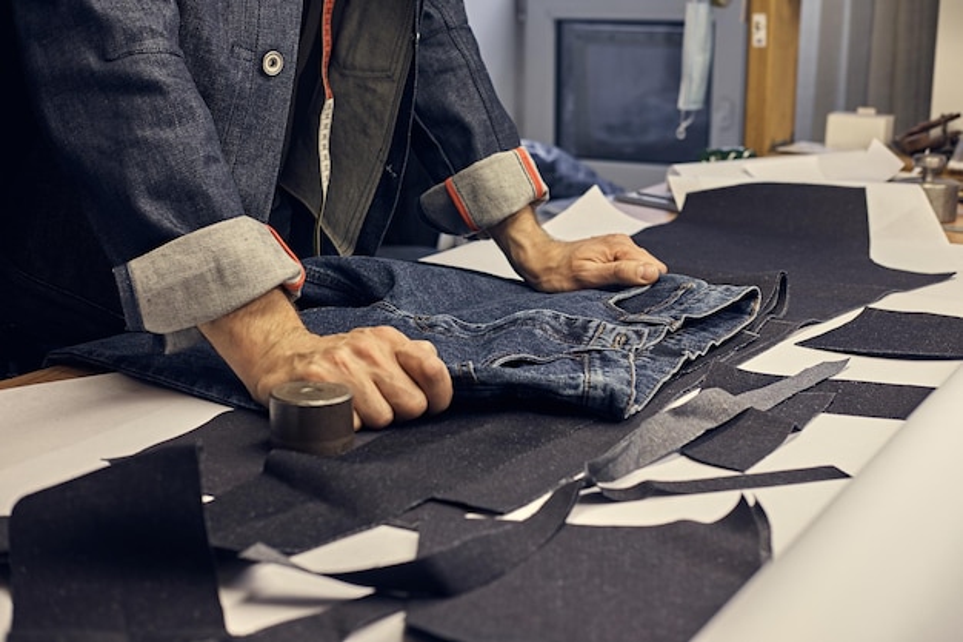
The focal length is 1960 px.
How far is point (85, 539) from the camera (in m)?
1.126
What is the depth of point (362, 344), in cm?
137.6
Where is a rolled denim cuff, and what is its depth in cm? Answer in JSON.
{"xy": [205, 277], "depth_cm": 141.9}
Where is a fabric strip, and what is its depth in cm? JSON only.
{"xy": [457, 556], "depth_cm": 110.6}
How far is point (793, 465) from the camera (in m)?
1.299
